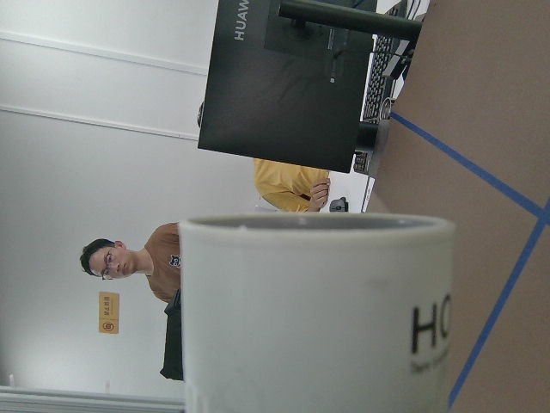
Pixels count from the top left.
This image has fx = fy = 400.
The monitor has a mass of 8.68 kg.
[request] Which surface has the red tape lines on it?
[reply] The tape lines are blue, not red, and they are on the brown surface.
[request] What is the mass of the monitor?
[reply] The monitor's mass is 8.68 kg.
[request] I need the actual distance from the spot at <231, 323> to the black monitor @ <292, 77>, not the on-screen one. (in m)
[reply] 0.73 metres
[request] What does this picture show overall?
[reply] A sideways view of a room shows a white mug up close, a black monitor, a brown surface marked with blue tape, and two people in the background.
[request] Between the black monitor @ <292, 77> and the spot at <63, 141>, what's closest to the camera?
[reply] The black monitor @ <292, 77>
